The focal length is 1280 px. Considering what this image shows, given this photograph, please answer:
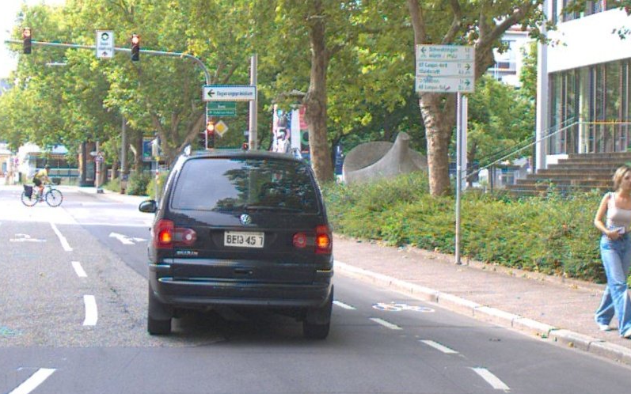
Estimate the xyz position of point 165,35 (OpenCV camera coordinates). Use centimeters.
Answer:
(-743, -760, 6288)

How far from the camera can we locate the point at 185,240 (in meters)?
11.2

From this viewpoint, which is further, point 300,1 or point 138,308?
point 300,1

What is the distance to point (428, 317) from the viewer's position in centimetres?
1484

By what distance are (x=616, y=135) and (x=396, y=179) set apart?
12.6m

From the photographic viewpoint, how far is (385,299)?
16.8 m

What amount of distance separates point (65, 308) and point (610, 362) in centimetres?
609

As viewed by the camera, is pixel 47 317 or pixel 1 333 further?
pixel 47 317

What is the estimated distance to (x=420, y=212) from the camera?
2498 centimetres

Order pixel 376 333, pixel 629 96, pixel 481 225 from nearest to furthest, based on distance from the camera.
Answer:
pixel 376 333, pixel 481 225, pixel 629 96

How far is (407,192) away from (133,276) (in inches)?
408

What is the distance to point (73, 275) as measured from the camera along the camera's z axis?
61.1 ft

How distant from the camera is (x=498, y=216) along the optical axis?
21759 millimetres

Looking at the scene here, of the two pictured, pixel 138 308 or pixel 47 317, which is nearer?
pixel 47 317

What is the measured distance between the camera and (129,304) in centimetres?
1481

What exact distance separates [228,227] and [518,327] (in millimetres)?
4242

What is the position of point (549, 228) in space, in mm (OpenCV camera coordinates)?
(3351, 424, 18428)

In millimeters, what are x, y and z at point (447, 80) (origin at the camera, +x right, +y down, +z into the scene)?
(2223, -1874, 21540)

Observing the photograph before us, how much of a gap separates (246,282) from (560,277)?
26.0 ft

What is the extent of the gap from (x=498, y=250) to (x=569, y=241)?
2.67 meters

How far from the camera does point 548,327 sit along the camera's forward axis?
44.7ft

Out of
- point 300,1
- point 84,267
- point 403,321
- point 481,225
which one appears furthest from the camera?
point 300,1

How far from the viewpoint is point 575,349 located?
12.3m
